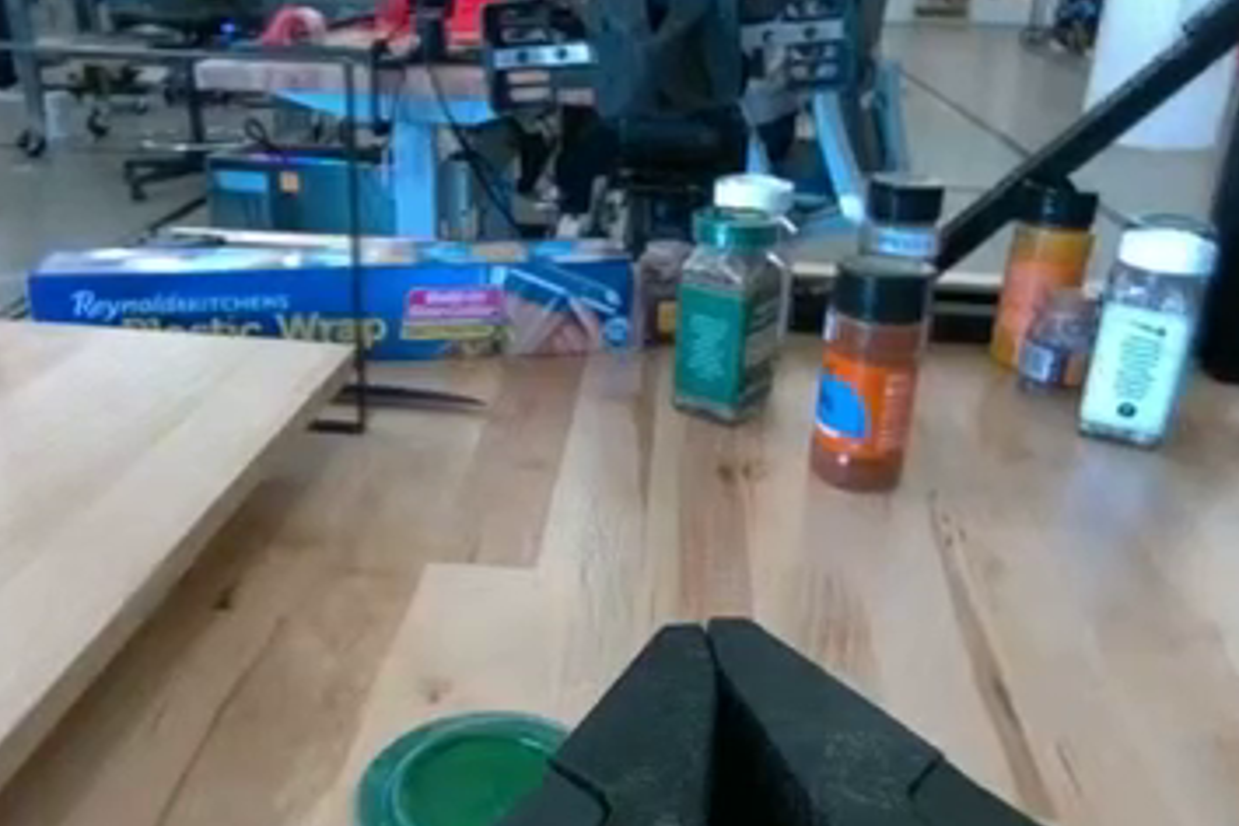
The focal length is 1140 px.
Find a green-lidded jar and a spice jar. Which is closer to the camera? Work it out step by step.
Green-lidded jar: pixel (733, 285), depth ≈ 57.1 cm
Spice jar: pixel (883, 288), depth ≈ 50.0 cm
Compare the depths: 50.0 < 57.1
Closer: spice jar
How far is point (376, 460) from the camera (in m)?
0.545
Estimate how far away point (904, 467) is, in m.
0.555
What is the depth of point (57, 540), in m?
0.383
